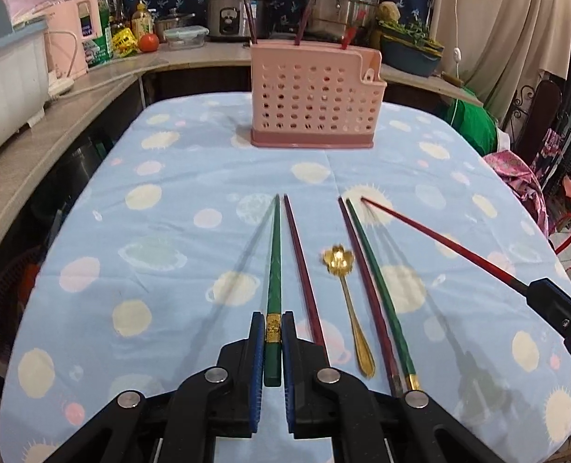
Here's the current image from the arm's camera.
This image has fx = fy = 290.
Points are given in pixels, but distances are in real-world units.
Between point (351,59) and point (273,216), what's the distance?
approximately 22.5 centimeters
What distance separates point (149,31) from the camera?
approximately 83.7 centimeters
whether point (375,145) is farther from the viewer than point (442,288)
yes
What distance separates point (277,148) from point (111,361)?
approximately 33.0 centimeters
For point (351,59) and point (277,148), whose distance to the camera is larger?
point (277,148)
